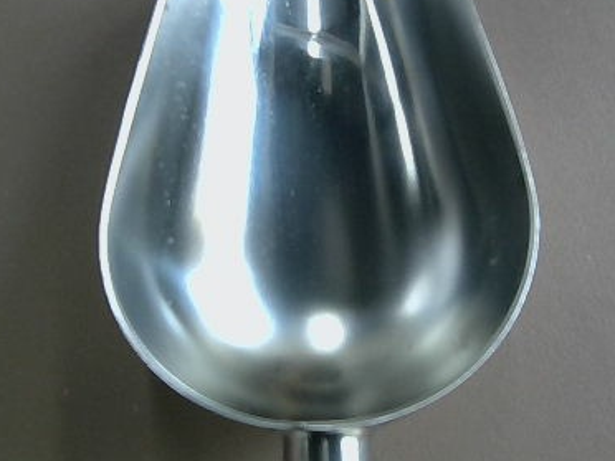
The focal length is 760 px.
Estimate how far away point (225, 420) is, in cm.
20.4
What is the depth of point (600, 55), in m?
0.219
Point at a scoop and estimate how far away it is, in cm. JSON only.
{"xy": [319, 212], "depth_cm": 19.1}
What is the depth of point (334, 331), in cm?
18.0
